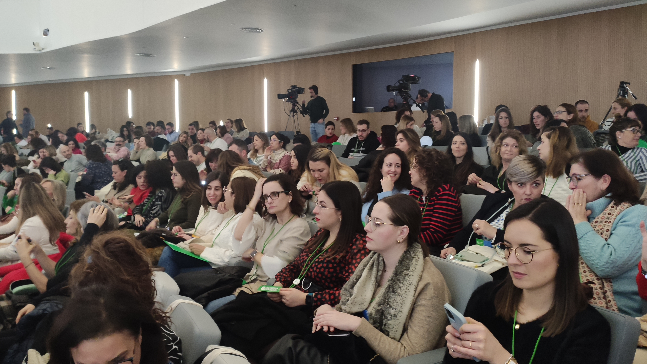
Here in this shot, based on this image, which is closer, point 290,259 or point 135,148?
point 290,259

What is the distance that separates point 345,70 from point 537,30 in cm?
462

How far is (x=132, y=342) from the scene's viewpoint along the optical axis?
121cm

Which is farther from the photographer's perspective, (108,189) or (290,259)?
(108,189)

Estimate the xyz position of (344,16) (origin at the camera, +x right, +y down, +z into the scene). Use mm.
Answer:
(339, -2625, 7281)

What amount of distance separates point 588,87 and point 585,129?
3.14m

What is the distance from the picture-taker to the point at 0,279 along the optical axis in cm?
336

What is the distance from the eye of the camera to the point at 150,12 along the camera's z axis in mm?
7621

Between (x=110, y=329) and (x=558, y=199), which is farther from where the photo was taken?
(x=558, y=199)

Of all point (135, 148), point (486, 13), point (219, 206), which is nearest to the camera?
point (219, 206)

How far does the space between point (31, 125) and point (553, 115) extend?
15.9 meters

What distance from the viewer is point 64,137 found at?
1237 cm

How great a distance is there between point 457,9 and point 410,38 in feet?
9.80

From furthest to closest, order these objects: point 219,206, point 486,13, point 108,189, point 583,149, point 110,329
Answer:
point 486,13 → point 108,189 → point 583,149 → point 219,206 → point 110,329

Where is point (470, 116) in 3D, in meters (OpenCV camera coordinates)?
(1.97, -0.88, 6.18)

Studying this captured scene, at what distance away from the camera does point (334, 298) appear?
2.26 m

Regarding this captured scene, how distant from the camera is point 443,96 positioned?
982 cm

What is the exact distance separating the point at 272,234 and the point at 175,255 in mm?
857

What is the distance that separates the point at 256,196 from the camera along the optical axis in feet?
11.0

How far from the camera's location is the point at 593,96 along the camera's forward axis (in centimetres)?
762

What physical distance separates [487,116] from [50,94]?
17.7 m

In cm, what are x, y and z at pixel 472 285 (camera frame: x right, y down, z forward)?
(59, 41, 184)

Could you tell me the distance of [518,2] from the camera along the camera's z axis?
252 inches
